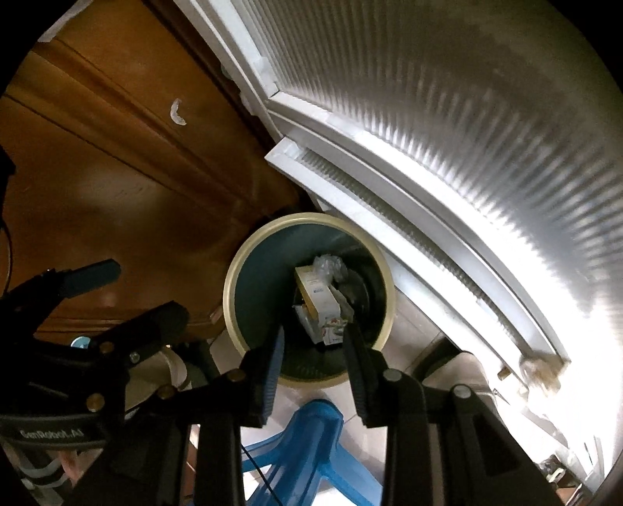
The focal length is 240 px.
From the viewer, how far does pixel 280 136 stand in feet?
0.536

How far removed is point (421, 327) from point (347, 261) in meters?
0.219

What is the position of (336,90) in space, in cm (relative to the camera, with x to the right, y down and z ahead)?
(1.1, -8.2, 8.9)

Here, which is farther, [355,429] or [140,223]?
[355,429]

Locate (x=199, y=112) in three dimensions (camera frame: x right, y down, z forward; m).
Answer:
(-0.096, -0.130, 0.153)

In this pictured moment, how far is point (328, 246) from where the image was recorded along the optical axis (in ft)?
1.399

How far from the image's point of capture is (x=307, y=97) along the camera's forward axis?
106 mm

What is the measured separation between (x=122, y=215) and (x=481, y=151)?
254mm

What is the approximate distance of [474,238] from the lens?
0.276 feet

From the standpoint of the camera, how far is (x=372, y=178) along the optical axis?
119 millimetres

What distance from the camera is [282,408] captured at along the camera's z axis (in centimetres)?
50.6

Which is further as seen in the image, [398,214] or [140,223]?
[140,223]

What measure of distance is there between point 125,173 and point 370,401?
0.223 m

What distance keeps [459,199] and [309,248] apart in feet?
1.179

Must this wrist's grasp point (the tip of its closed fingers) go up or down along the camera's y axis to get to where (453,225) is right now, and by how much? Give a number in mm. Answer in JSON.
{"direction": "up", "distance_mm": 55}

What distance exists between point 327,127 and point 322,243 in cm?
30.8

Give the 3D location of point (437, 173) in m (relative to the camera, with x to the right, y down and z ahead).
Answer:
(0.053, -0.040, 0.086)

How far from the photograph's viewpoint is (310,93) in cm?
10.1

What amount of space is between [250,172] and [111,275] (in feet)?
0.621

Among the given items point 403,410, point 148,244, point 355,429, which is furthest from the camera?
point 355,429

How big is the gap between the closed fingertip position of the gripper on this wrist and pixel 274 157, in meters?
0.126

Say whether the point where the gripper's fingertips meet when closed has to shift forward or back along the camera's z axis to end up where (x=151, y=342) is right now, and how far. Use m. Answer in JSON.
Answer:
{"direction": "back", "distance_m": 0.049}

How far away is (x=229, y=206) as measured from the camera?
275 mm

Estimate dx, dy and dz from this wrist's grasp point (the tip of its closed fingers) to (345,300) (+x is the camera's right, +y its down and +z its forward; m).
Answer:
(0.063, 0.030, 0.336)

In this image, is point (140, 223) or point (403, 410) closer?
point (403, 410)

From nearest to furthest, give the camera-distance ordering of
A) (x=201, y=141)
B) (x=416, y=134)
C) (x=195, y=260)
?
(x=416, y=134) → (x=201, y=141) → (x=195, y=260)

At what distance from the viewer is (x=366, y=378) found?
7.9cm
